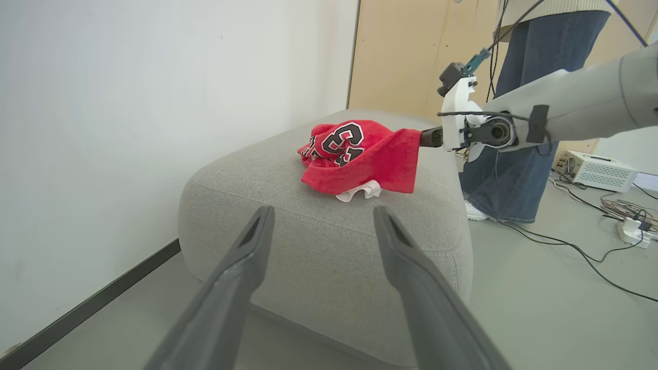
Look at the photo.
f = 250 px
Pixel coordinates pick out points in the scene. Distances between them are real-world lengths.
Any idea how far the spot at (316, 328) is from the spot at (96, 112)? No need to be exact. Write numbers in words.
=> fifty-eight centimetres
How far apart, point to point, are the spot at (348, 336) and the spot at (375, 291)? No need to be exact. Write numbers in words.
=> ten centimetres
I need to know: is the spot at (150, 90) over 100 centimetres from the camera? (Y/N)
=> N
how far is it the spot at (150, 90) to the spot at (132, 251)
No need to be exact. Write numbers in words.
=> thirty-nine centimetres
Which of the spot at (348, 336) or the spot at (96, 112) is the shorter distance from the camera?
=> the spot at (348, 336)
